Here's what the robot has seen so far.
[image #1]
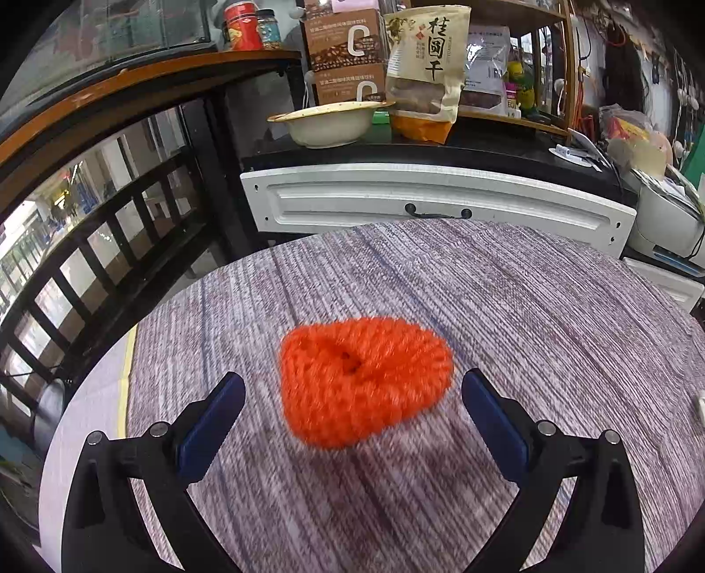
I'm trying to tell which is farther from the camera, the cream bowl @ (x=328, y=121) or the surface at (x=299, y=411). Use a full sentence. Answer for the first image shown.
Of the cream bowl @ (x=328, y=121) and the surface at (x=299, y=411), the one with the larger depth is the cream bowl @ (x=328, y=121).

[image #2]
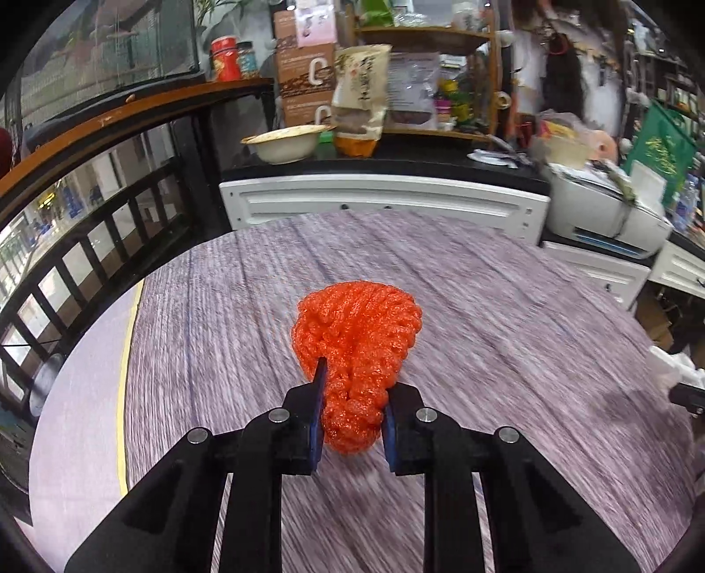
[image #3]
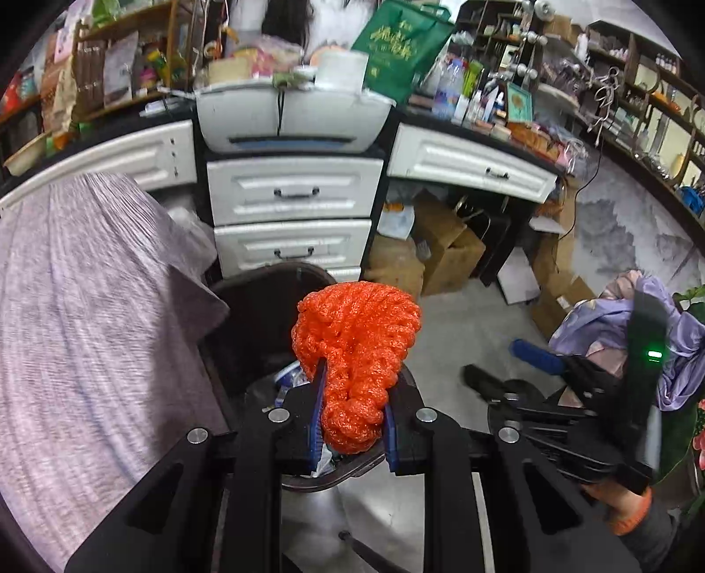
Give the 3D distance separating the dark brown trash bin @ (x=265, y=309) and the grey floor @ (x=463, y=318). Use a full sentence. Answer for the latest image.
Measured in 3D, the distance from the dark brown trash bin @ (x=265, y=309) to the grey floor @ (x=463, y=318) is 95.5 centimeters.

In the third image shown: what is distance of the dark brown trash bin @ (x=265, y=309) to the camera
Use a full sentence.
Relative to the camera, the dark brown trash bin @ (x=265, y=309) sits at a depth of 42.4 centimeters.

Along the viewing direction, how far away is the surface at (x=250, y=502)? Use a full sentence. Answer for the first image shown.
In camera coordinates, the surface at (x=250, y=502) has a depth of 10.2 centimeters.

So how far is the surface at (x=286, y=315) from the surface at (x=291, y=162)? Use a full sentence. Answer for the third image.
The estimated distance from the surface at (x=291, y=162) to the surface at (x=286, y=315) is 34.9 centimeters.

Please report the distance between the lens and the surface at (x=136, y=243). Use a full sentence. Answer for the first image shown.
The surface at (x=136, y=243) has a depth from the camera of 76.4 centimeters.

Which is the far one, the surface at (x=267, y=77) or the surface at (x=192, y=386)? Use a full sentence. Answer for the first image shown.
Given the surface at (x=267, y=77) and the surface at (x=192, y=386), the farther one from the lens is the surface at (x=267, y=77).

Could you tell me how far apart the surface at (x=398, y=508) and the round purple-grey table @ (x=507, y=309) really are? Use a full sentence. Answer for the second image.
The round purple-grey table @ (x=507, y=309) lies at a distance from the surface at (x=398, y=508) of about 19.9 centimeters.

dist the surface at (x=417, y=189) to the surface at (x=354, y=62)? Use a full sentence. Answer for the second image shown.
Measured point to point, the surface at (x=417, y=189) and the surface at (x=354, y=62) are 31.6 centimeters apart.

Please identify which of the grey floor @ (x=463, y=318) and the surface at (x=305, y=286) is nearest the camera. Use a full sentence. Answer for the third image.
The grey floor @ (x=463, y=318) and the surface at (x=305, y=286) differ in depth, and the closer of them is the surface at (x=305, y=286).

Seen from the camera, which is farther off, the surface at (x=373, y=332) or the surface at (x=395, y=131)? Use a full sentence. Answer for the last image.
Measured from the camera, the farther of the surface at (x=373, y=332) and the surface at (x=395, y=131) is the surface at (x=395, y=131).

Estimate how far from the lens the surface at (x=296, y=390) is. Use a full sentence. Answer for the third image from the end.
The estimated depth of the surface at (x=296, y=390) from the camera is 10.9 centimeters.

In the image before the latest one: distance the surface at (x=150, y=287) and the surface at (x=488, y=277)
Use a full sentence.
The distance separating the surface at (x=150, y=287) and the surface at (x=488, y=277) is roughly 42.9 centimeters.

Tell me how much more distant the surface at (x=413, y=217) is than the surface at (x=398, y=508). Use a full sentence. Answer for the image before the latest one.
The camera's distance to the surface at (x=413, y=217) is greater than its distance to the surface at (x=398, y=508) by 24.8 centimeters.

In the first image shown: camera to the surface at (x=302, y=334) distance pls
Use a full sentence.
Relative to the camera, the surface at (x=302, y=334) sits at a depth of 12.9 centimeters.

